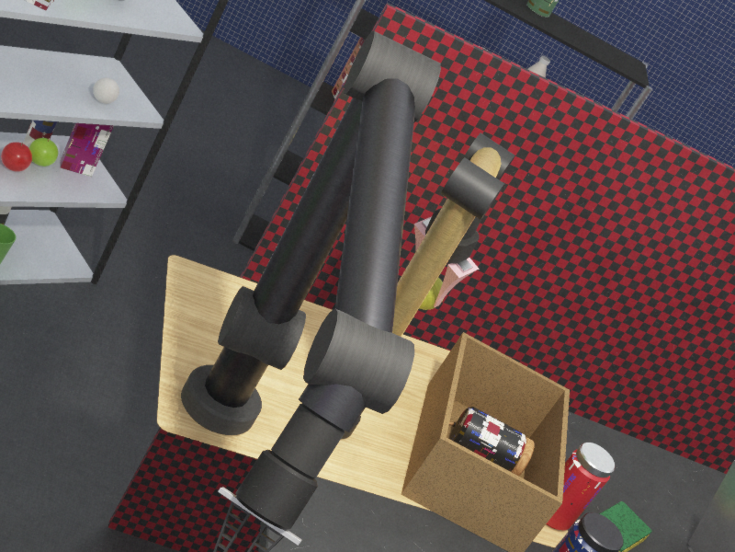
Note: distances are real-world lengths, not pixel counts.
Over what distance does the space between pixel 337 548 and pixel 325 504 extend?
0.078 metres

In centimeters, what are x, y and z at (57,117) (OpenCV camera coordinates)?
(-74.0, -37.8, 303.1)

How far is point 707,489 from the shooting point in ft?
7.474

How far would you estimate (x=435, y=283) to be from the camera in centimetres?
208.2

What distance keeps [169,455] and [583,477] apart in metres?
1.111

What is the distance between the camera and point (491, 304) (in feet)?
8.267

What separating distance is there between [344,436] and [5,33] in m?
2.957

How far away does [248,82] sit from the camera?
4967 mm

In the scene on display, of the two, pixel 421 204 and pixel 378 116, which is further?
pixel 421 204

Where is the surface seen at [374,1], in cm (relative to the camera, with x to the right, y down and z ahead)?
(2.7, -107.8, 499.7)

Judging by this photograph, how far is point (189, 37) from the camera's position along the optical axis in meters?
3.089

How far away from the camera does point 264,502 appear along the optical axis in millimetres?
1337

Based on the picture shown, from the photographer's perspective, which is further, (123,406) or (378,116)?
(123,406)

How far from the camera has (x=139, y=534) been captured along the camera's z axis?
9.354 ft

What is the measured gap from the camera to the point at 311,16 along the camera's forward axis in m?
5.059

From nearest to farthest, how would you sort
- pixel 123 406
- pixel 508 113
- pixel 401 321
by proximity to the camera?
pixel 401 321 → pixel 508 113 → pixel 123 406

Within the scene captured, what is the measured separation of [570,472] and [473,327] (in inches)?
26.16
